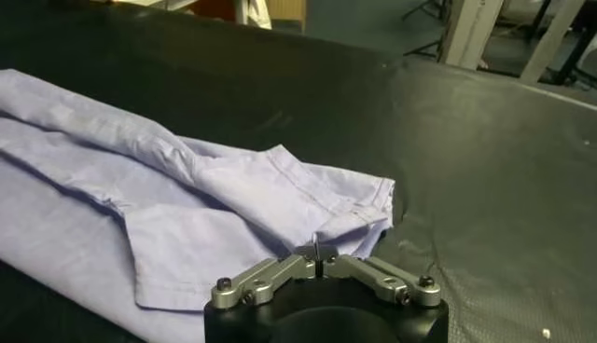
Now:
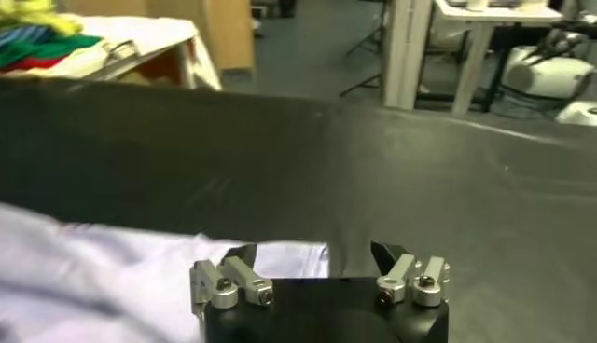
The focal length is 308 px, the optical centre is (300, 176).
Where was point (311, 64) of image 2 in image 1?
[364, 24]
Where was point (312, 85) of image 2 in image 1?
[363, 46]
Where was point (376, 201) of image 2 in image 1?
[439, 156]
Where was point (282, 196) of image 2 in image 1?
[344, 138]
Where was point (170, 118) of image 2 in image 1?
[234, 53]
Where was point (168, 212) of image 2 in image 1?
[234, 138]
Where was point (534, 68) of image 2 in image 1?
out of view
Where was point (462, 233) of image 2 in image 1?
[527, 198]
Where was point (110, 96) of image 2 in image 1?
[176, 25]
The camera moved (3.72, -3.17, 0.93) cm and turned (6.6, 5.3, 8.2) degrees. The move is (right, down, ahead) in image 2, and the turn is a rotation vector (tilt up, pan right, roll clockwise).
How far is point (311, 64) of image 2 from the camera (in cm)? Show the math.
In image 1: (364, 24)
Lens distortion: small
Corrected for the turn = (364, 24) rotated by (-6.6, -5.3, -8.2) degrees = (314, 62)
Parallax in x = 314 - 311 = 3 px, too small to triangulate
Estimated depth ≈ 296.8 cm
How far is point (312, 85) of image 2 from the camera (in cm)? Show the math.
In image 1: (363, 46)
Lens distortion: small
Corrected for the turn = (363, 46) rotated by (-6.6, -5.3, -8.2) degrees = (316, 82)
Parallax in x = 316 - 312 = 4 px, too small to triangulate
Estimated depth ≈ 259.8 cm
